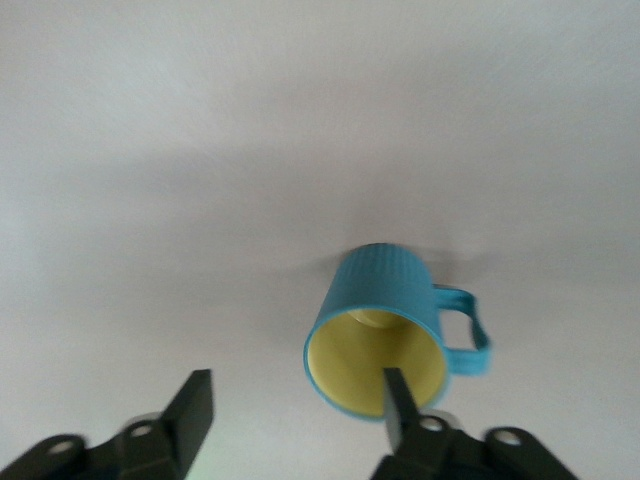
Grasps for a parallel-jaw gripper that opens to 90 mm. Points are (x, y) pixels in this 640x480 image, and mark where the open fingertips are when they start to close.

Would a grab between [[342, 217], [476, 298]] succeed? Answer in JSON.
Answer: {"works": false, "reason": "slips"}

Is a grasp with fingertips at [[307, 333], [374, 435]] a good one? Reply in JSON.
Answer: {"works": false, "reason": "finger_hits_object"}

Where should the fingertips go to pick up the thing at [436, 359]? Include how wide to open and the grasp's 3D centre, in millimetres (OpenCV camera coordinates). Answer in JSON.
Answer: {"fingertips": [[303, 325], [455, 348]], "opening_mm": 90, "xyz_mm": [33, 57, 230]}

